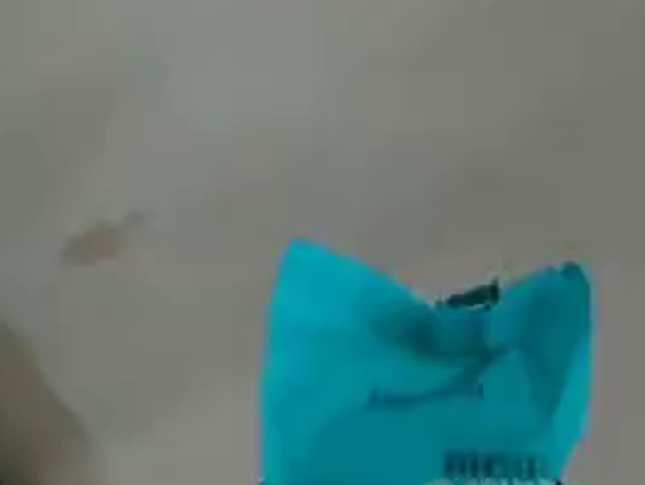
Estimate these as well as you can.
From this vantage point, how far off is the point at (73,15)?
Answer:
0.526m
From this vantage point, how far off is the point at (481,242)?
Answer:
0.495m
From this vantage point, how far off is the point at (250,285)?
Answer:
0.570m
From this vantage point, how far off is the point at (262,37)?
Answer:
0.488m
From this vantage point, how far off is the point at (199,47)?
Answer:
0.505m
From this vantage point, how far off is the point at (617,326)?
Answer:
0.489m
